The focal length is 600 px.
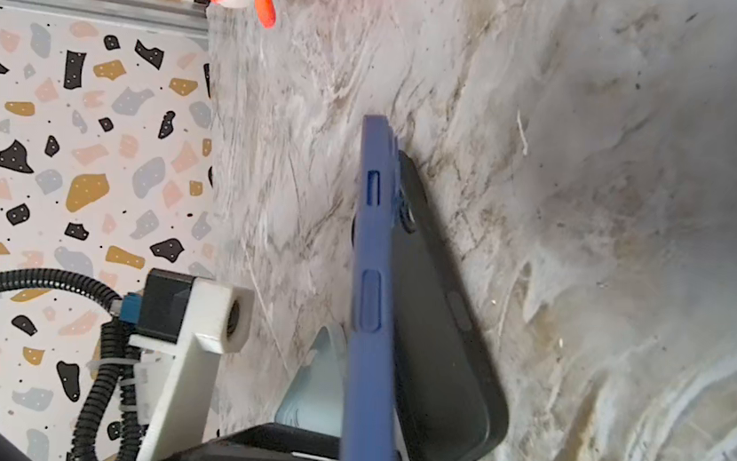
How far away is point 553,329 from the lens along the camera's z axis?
0.214 meters

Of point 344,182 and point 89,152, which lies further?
point 89,152

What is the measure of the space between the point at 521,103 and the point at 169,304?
177 mm

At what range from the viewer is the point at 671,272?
6.79 inches

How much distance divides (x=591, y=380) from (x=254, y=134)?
0.473 m

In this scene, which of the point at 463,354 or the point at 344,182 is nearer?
the point at 463,354

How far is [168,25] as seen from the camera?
886 millimetres

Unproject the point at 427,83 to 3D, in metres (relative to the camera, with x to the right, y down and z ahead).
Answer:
(0.029, -0.067, 0.300)

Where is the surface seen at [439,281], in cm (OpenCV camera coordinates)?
(3.2, 2.2, 27.1)

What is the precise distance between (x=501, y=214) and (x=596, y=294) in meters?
0.057

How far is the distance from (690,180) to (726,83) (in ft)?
0.083

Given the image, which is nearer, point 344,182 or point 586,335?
point 586,335

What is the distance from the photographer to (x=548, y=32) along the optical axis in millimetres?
223

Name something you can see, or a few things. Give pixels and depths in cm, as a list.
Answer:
- blue-edged phone [368, 329]: 10.3 cm

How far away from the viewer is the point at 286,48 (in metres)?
0.513

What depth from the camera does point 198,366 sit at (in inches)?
10.90

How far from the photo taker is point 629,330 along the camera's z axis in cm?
18.5

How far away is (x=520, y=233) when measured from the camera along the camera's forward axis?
232mm
